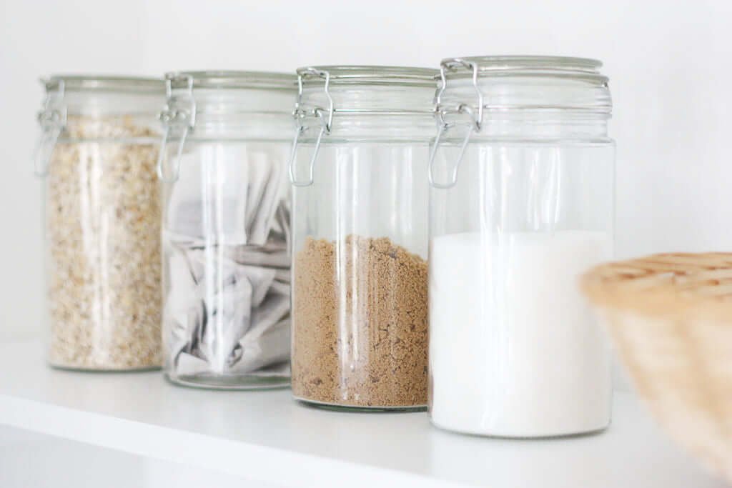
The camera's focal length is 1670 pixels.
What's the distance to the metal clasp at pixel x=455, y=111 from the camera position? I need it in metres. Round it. Roughly 0.98 metres.
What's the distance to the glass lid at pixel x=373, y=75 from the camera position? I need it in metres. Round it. Roughly 1.04 metres.
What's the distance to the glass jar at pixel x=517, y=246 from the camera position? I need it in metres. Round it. Roughly 0.94 metres.
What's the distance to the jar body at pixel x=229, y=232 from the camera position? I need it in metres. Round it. Roughly 1.12 metres.
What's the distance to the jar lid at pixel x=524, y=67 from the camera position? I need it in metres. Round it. Roughly 0.96 metres.
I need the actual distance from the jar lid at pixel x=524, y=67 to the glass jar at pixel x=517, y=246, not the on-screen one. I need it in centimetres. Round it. 10 centimetres or so.
